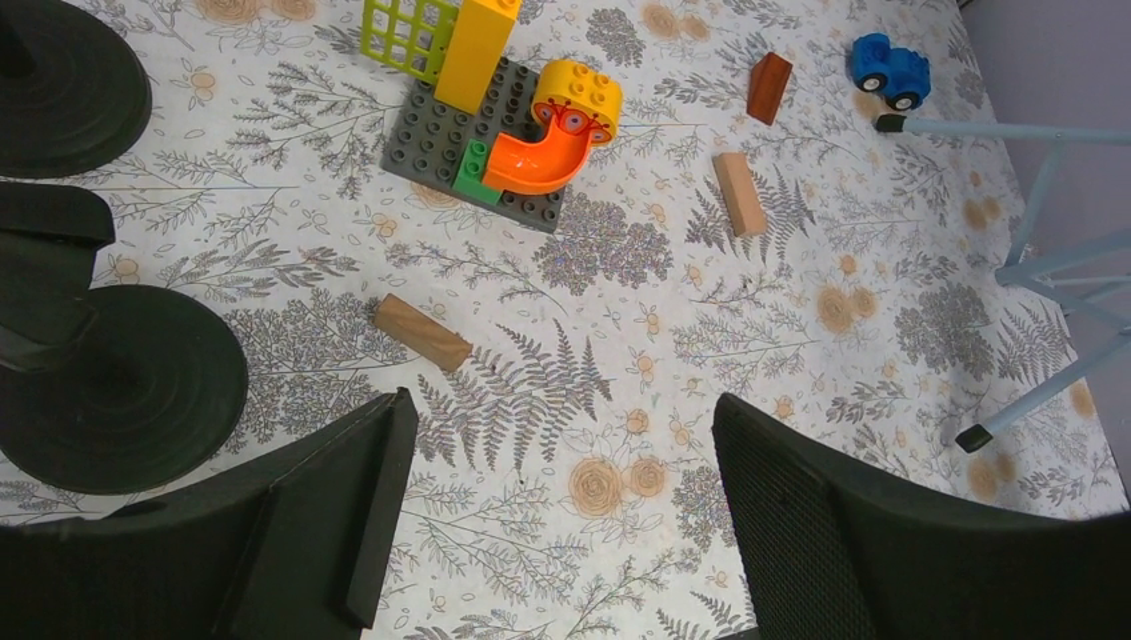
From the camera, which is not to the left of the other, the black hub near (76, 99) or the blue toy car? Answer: the blue toy car
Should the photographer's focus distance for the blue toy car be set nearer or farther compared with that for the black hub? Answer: farther
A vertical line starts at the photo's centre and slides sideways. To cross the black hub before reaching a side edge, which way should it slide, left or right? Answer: left
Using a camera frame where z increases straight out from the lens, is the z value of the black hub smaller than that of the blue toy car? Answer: yes
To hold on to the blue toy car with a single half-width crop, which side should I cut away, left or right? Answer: left
